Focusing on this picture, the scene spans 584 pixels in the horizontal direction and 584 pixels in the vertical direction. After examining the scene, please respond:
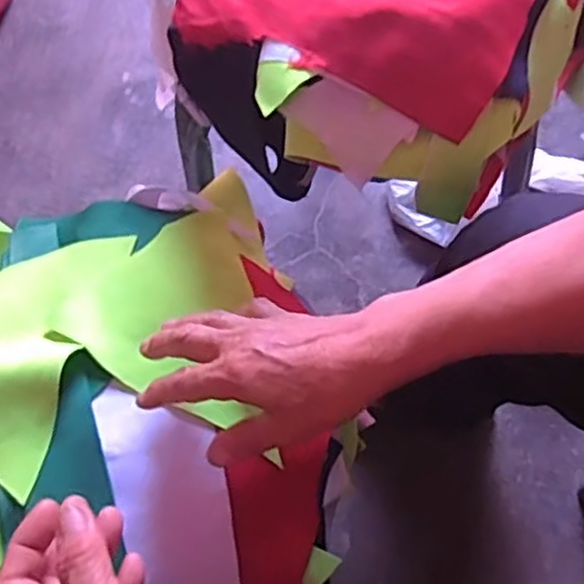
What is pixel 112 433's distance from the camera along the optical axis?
1.545 feet

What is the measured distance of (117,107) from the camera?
3.283ft

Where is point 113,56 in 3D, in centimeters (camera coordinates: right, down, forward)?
(-25.9, -34.1, 103.5)

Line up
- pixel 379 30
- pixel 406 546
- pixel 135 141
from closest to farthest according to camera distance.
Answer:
1. pixel 379 30
2. pixel 406 546
3. pixel 135 141

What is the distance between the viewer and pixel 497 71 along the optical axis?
461 mm

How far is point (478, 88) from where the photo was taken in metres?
0.460

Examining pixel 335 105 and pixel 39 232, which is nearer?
pixel 335 105

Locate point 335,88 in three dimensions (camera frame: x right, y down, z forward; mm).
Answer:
(27, -130, 456)

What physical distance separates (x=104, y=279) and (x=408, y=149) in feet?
0.758

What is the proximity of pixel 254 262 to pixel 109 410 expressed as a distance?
0.162 meters

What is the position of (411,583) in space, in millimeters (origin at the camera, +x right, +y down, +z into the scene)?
(116, 281, 728)

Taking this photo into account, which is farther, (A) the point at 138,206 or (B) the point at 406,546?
(B) the point at 406,546

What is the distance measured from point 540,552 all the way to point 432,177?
448 millimetres

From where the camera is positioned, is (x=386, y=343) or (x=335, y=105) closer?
(x=386, y=343)

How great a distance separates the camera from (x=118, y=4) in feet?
3.434

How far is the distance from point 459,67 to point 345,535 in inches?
19.59

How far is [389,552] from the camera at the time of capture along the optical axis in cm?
73.5

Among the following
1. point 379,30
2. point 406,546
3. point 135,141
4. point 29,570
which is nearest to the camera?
point 29,570

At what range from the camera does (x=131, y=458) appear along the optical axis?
0.463 metres

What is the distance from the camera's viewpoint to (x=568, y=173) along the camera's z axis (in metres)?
0.850

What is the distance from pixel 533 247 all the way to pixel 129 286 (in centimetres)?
28.5

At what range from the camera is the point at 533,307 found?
0.356m
